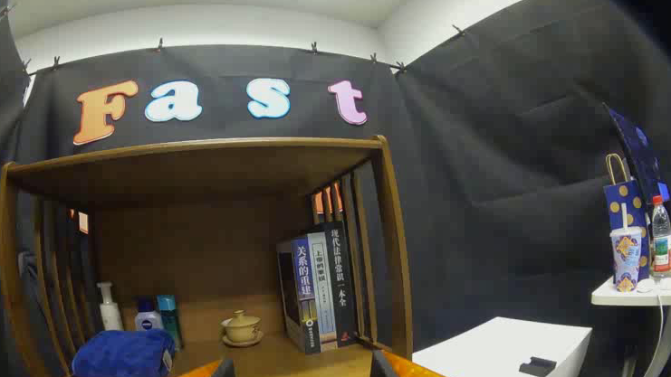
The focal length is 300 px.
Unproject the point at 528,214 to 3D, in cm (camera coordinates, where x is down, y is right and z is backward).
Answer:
(7.7, 79.9, -103.5)

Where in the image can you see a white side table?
(656, 294)

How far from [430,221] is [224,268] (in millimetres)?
1121

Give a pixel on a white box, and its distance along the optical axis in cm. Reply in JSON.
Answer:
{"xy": [508, 356], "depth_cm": 55.2}

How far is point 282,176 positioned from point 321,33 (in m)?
1.895

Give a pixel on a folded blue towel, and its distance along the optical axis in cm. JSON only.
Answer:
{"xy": [123, 356], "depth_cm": 31.6}

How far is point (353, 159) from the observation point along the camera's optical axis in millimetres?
515

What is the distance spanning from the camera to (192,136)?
45.00 inches

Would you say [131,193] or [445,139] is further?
[445,139]

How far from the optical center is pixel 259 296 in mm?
654

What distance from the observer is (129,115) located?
1.016m

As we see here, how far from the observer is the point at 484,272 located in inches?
45.80

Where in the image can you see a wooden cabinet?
(385, 265)

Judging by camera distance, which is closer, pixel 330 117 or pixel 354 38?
pixel 330 117

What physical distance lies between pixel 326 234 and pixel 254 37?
1.731 m

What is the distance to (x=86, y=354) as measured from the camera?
0.941ft

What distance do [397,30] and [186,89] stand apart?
5.647 ft

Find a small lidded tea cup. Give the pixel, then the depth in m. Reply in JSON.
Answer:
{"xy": [241, 327], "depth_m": 0.521}

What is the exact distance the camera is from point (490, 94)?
1.238 meters

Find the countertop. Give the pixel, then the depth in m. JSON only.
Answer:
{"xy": [292, 373], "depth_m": 0.384}

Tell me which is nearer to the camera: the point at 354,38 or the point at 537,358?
the point at 537,358

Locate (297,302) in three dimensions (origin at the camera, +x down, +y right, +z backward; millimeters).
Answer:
(240, -68, -506)

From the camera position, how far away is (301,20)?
1922 millimetres
